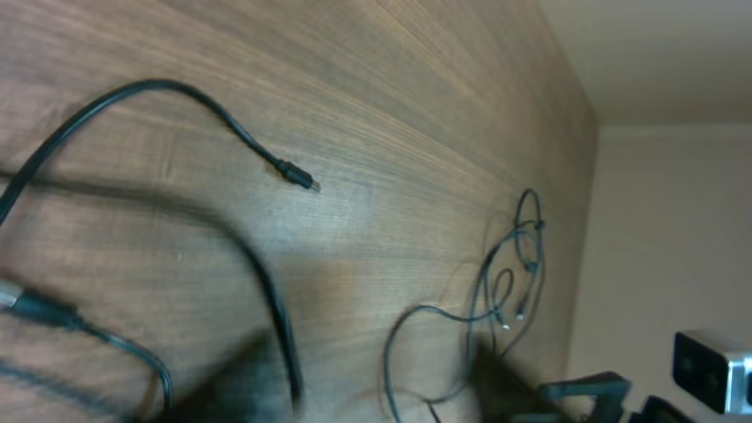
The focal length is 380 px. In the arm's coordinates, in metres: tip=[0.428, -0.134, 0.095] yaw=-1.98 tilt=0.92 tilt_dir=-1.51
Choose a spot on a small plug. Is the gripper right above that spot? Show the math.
Small plug: pixel (296, 175)
Spot straight below the gripper: (182, 273)
Gap right in the picture ≈ 0.061 m
Gap up in the picture ≈ 0.044 m
Picture right, in the arm's axes = (cos(yaw), sin(yaw)) = (cos(-1.98), sin(-1.98)) = (-0.398, -0.917)
Picture up, in the arm's axes = (-sin(yaw), cos(yaw)) = (0.917, -0.398)
Move = gap right × picture right + gap up × picture up = 0.061 × (-0.398, -0.917) + 0.044 × (0.917, -0.398) = (0.016, -0.073) m
New position = tip + move = (0.428, -0.134) + (0.016, -0.073) = (0.444, -0.207) m
Distance to move = √(0.016² + (-0.073)²) = 0.075 m
Lined up (within 0.02 m)? 0.075 ≥ 0.02, so no
